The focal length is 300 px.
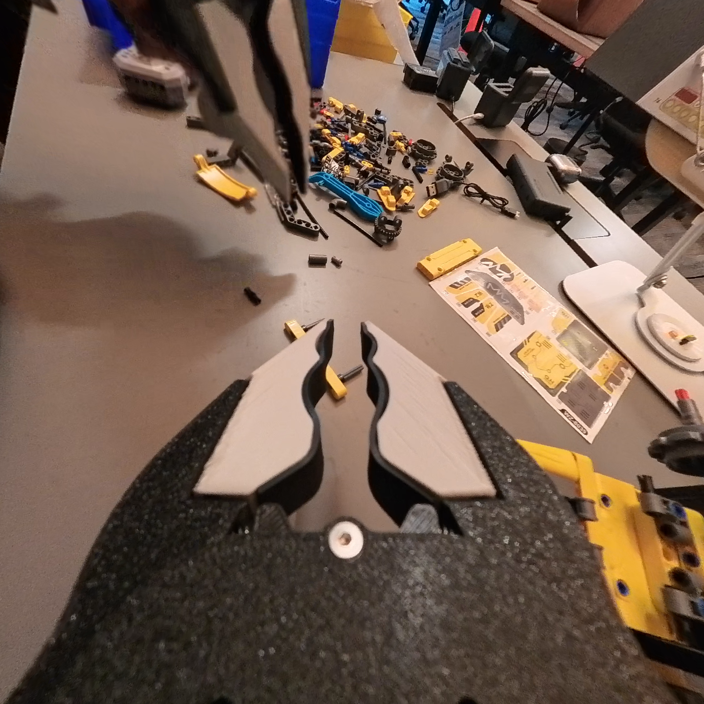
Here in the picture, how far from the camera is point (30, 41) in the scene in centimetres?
33.8

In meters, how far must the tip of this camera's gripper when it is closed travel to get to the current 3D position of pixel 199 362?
0.114

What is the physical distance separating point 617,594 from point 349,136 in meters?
0.494

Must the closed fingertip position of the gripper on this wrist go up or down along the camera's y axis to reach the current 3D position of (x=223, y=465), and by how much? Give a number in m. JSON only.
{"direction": "down", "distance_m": 0.041}

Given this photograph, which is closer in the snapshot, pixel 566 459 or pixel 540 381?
pixel 566 459

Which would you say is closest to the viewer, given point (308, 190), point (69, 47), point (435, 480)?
point (435, 480)

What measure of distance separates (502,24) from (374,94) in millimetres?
2877

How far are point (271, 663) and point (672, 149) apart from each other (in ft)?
1.345

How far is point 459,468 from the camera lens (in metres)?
0.069

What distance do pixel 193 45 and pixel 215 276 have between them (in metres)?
0.132

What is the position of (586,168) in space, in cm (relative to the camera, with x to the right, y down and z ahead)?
(206.1, -161.0, 259.2)

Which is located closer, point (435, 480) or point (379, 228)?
point (435, 480)

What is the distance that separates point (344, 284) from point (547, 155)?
21.97 inches

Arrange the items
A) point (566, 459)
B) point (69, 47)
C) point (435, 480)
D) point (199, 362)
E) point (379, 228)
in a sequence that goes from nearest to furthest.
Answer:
point (435, 480)
point (566, 459)
point (199, 362)
point (379, 228)
point (69, 47)

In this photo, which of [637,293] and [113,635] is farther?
[637,293]

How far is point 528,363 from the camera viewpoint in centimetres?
26.9

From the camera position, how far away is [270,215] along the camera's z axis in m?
0.288

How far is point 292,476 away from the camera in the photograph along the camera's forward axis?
0.219 ft

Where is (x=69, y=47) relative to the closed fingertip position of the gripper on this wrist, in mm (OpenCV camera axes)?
(-335, -346, 198)

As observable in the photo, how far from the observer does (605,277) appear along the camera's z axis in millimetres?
371

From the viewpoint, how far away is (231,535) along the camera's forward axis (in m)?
0.056

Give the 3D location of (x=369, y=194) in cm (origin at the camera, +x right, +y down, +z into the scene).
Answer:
(2.0, -18.1, 33.9)

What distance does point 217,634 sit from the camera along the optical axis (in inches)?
1.64

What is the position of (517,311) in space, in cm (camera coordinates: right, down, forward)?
(17.0, -4.2, 30.4)

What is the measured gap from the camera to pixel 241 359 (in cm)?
20.6

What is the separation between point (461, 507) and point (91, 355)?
0.224 m

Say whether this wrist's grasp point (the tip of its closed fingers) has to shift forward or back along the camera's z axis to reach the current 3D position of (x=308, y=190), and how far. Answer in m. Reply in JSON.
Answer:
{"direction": "forward", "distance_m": 0.170}
